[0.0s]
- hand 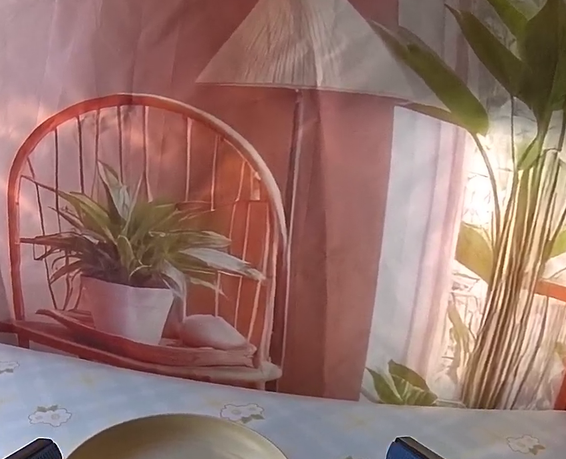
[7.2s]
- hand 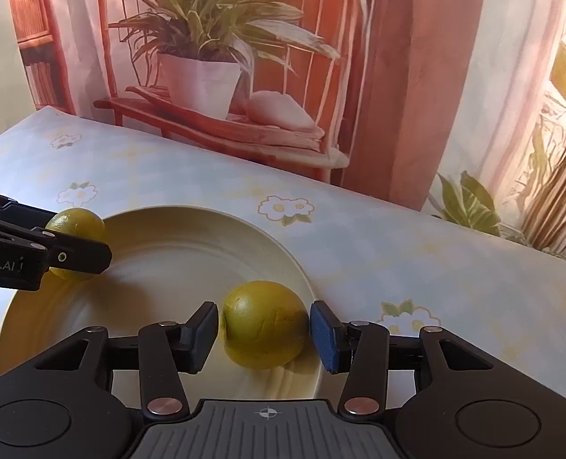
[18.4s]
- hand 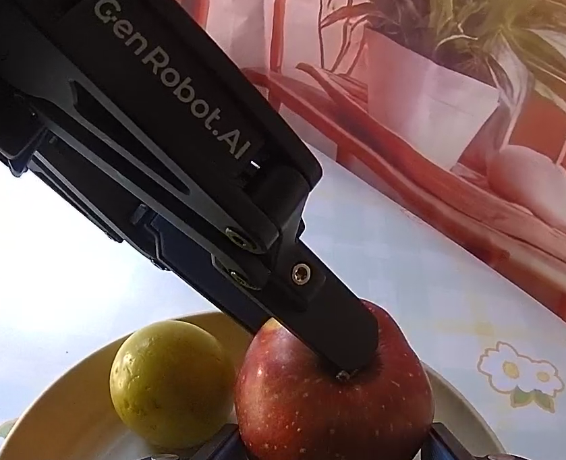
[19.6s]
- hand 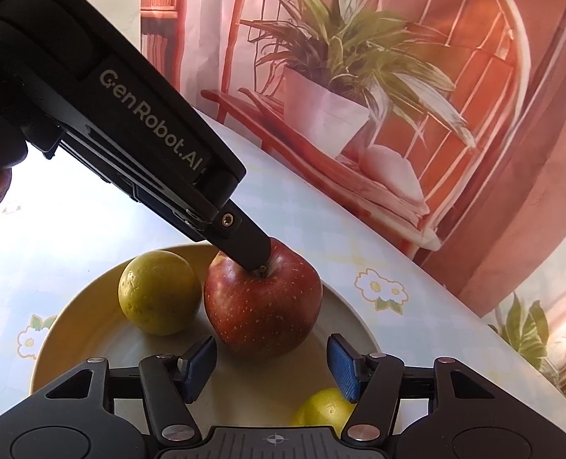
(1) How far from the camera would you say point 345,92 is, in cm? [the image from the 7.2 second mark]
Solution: 35.2
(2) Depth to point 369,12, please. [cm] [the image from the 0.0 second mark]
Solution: 52.0
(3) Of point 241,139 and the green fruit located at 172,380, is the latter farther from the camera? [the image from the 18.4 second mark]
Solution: Yes.
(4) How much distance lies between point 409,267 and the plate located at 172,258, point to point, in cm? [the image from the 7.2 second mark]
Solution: 17.4
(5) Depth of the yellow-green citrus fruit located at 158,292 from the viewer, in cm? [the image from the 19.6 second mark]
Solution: 15.1
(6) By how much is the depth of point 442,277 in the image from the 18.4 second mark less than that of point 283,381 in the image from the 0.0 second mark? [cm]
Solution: 38.2
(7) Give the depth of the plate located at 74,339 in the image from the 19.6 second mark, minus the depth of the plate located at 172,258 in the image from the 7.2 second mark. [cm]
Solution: -7.9
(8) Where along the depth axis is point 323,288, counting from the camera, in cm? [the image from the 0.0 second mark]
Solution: 62.0
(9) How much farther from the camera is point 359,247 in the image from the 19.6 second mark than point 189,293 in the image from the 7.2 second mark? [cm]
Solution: 6.3
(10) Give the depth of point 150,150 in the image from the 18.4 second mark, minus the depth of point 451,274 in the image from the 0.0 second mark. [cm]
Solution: -51.1
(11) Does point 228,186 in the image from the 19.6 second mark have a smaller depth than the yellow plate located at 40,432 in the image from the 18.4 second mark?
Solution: Yes.
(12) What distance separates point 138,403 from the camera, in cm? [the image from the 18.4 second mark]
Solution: 16.5
